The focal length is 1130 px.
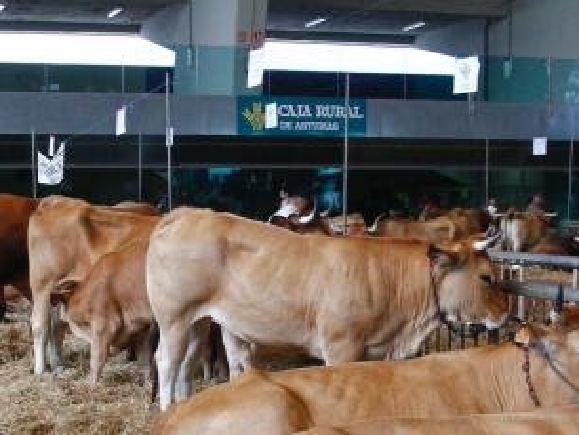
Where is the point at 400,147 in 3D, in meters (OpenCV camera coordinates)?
(2.45, -1.52, 25.39)

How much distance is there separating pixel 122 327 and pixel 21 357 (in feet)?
6.63

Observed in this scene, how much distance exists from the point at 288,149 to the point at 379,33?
12.3 m

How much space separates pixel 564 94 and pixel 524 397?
21.0 meters

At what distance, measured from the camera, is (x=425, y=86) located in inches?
1010

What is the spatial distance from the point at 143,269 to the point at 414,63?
2788 cm

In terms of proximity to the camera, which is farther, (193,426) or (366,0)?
(366,0)

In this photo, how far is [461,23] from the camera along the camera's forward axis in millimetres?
33998

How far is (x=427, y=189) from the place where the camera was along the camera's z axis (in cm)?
2619

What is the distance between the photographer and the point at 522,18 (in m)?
31.8

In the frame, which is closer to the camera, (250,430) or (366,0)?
(250,430)

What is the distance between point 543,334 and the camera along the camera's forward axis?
5643 mm

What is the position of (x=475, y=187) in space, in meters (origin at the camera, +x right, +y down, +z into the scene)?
(4.21, -0.65, 26.19)

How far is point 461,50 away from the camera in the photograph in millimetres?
34355

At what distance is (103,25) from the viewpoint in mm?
33671

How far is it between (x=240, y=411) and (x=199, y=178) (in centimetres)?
1909

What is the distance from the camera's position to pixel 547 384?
5.63 metres

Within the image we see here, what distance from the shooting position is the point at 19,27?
33.7m

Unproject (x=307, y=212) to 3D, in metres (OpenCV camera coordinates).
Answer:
(0.24, -0.05, 15.34)

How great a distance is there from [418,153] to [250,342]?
18.0 m
